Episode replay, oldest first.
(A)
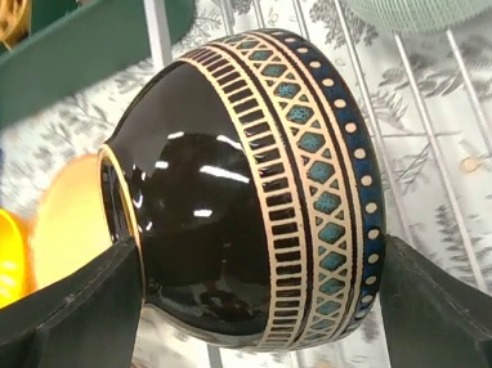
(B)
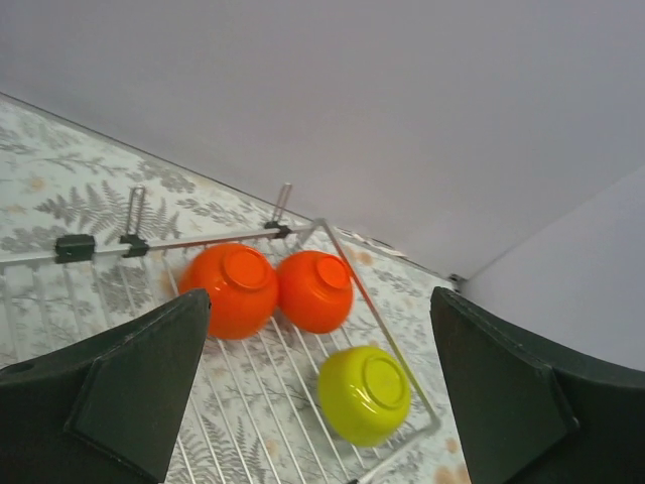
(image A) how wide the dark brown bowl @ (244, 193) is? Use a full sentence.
The dark brown bowl @ (244, 193) has a width of 8.0 cm.

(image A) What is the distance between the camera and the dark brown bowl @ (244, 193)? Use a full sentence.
The distance between the lens and the dark brown bowl @ (244, 193) is 12.8 cm.

